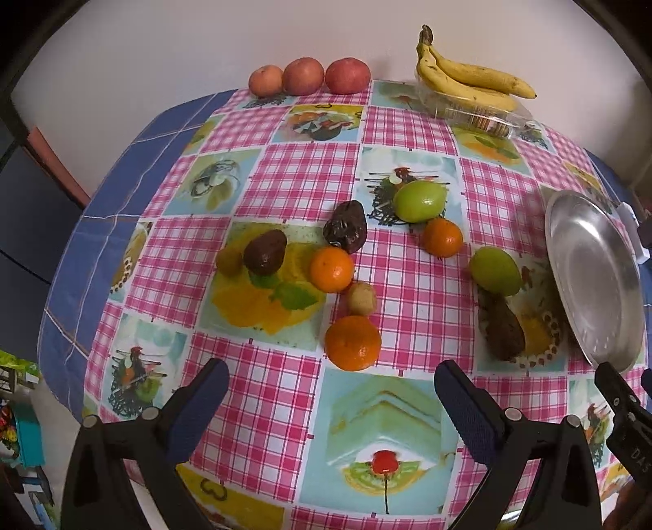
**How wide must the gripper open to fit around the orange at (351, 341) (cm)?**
Just about 4.0 centimetres.

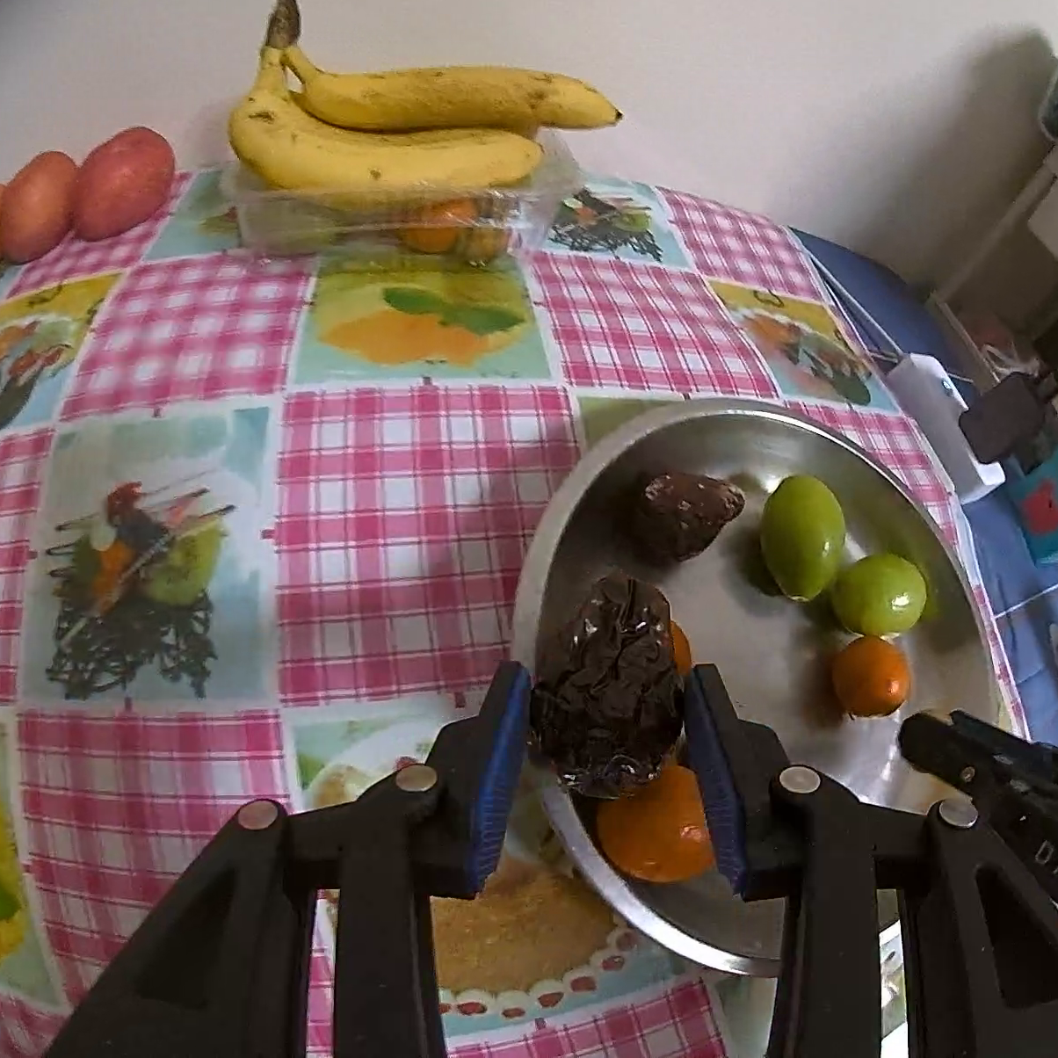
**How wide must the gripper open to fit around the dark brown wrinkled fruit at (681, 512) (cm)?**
Just about 4.0 centimetres.

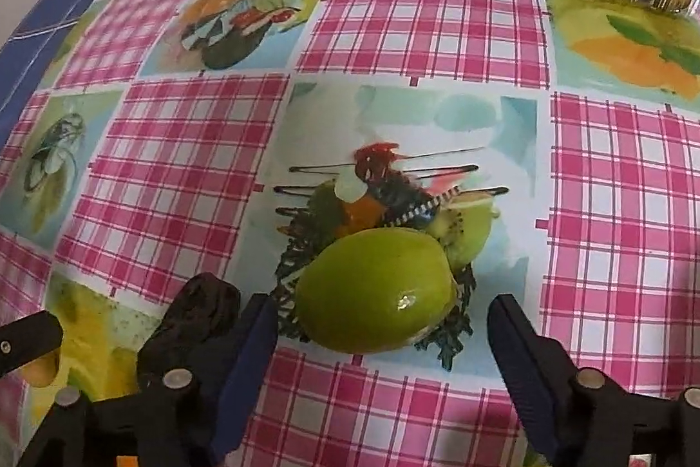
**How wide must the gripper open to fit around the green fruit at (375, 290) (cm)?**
Just about 4.9 centimetres.

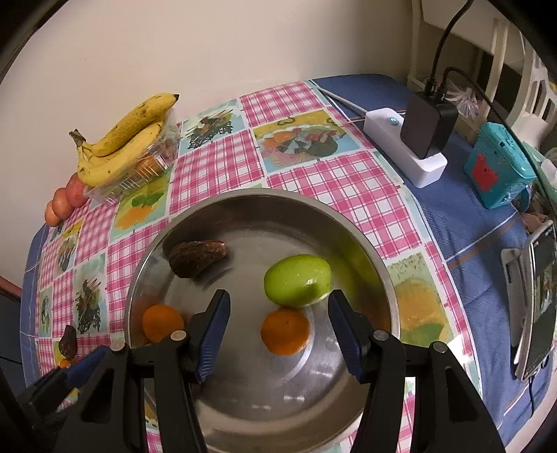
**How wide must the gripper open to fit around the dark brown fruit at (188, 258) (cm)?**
Just about 3.0 centimetres.

